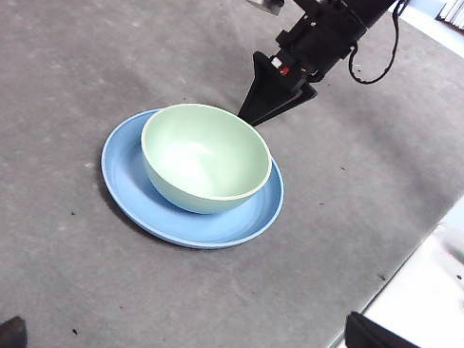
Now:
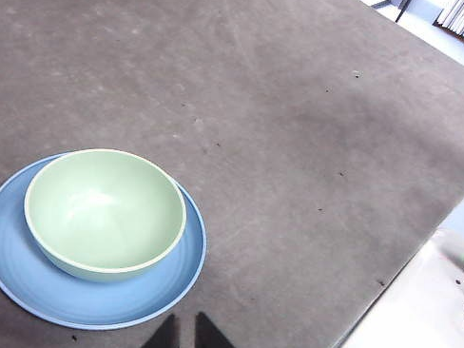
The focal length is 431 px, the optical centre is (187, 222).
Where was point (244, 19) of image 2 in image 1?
[246, 12]
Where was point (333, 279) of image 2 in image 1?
[334, 273]
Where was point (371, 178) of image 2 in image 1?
[372, 172]
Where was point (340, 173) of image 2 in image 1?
[342, 167]
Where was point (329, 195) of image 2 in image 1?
[330, 189]
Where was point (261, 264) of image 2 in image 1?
[262, 259]
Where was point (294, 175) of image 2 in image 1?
[295, 169]
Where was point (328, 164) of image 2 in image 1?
[329, 158]
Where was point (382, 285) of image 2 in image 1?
[383, 280]
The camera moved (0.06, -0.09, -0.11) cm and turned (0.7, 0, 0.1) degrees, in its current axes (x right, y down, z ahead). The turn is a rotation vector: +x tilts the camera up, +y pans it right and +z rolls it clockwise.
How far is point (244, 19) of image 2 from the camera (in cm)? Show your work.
In image 1: (246, 12)
Lens distortion: small
With the camera's turn undone = (246, 12) rotated by (-0.7, 0, -0.1) degrees = (245, 18)
Shift in x = 245 - 244 = 1 px, too small to triangulate
Estimated depth: about 77.1 cm
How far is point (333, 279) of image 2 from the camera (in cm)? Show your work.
In image 1: (334, 273)
Lens distortion: small
With the camera's turn undone = (334, 273) rotated by (-0.7, 0, -0.1) degrees = (334, 278)
Shift in x = 334 - 333 = 1 px, too small to triangulate
Estimated depth: about 45.3 cm
